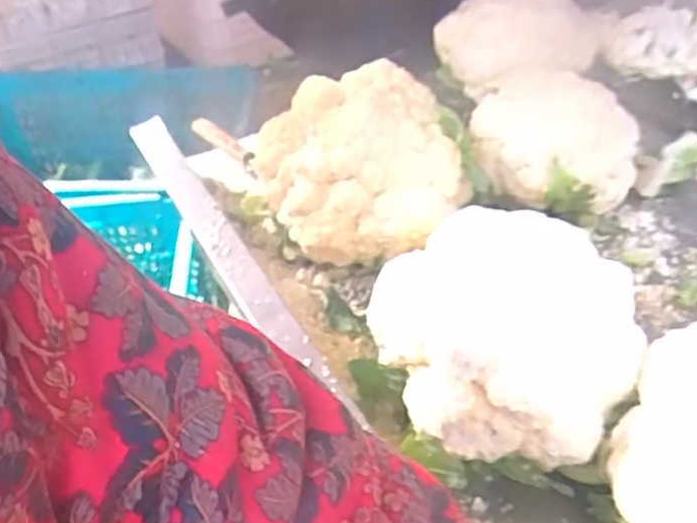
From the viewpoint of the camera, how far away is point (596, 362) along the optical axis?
0.49 m

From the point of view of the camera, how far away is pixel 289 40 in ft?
3.83

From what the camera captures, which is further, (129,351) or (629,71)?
(629,71)

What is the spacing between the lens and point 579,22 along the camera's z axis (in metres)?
0.88

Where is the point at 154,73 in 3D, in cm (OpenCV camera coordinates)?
(-35.8, -34.7, 130.7)

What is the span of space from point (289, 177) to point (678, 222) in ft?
1.35

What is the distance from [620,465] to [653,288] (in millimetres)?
280

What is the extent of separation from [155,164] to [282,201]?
0.536 ft

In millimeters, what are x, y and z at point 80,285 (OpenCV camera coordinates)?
(-73, 6, 194)

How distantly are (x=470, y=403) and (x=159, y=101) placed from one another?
1.00 metres

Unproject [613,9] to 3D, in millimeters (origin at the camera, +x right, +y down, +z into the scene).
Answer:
(358, -341, 967)

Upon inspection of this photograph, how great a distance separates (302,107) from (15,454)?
0.54 m

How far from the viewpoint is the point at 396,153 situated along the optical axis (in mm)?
607

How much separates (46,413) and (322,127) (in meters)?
0.48

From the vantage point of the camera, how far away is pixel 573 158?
0.66m

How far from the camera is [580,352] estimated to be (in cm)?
49.0

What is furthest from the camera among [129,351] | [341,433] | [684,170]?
[684,170]

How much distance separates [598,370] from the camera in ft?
1.58

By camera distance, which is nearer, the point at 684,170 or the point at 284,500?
the point at 284,500

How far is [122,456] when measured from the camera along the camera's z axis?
189mm

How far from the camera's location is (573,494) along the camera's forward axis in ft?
1.67

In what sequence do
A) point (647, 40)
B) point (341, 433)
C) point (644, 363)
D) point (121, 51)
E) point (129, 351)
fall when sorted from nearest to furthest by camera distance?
point (129, 351)
point (341, 433)
point (644, 363)
point (647, 40)
point (121, 51)

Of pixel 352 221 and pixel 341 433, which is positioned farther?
pixel 352 221
